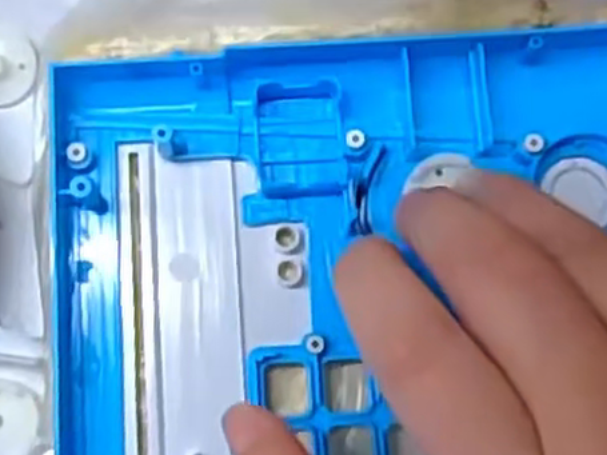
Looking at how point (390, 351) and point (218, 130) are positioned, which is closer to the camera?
point (390, 351)

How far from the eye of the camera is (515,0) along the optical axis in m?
0.237

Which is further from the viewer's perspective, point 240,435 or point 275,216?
point 275,216

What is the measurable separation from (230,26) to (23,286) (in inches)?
3.75

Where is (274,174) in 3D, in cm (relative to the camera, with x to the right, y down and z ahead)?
(-0.8, -1.4, 23.7)

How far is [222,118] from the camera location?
23.6 centimetres

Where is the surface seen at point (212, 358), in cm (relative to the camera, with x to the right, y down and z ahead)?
(-2.3, 3.3, 23.2)

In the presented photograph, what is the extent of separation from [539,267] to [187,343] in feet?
0.310

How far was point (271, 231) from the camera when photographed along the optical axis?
236 mm

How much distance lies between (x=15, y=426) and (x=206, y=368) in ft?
0.190

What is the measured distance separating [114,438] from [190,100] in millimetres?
86

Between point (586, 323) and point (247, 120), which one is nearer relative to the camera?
point (586, 323)

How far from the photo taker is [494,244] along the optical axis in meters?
0.186

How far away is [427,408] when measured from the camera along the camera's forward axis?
17.1cm

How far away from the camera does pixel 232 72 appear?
23.6 centimetres

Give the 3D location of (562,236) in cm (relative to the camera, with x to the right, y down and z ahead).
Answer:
(5.5, 0.2, 20.0)

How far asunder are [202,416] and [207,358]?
0.014m

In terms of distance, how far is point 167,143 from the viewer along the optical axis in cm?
23.5

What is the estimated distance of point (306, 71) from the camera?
0.780 feet

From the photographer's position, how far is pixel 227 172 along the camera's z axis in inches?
9.33
